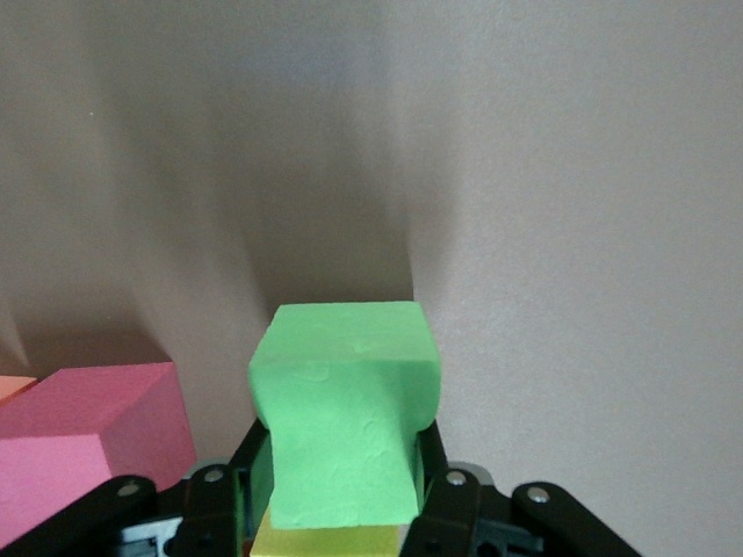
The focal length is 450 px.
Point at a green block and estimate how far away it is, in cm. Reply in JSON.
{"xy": [344, 376], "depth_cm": 13.5}
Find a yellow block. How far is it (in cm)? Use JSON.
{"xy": [360, 540], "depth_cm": 17.1}
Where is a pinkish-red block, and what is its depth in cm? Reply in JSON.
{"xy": [88, 426], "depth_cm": 16.9}
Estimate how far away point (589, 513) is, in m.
0.101
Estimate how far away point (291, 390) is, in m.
0.135
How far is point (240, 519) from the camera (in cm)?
9.8
